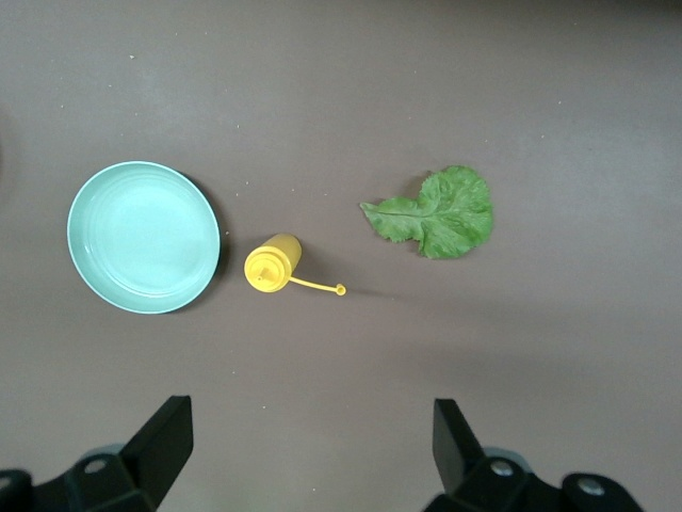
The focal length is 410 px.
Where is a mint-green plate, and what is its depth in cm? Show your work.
Pixel: (143, 235)
Edges: (87, 181), (200, 294)
Span in pixels = sqrt((200 - 87)**2 + (294 - 181)**2) = 160 px
True span ~ 19.9 cm
Distance from the camera = focal length * true span / span in pixels = 410 * 19.9 / 160 = 51.0 cm
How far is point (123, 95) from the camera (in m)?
0.521
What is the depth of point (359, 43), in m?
0.506
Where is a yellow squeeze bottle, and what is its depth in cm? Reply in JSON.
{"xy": [271, 264], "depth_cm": 40.4}
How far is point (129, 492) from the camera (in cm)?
9.2
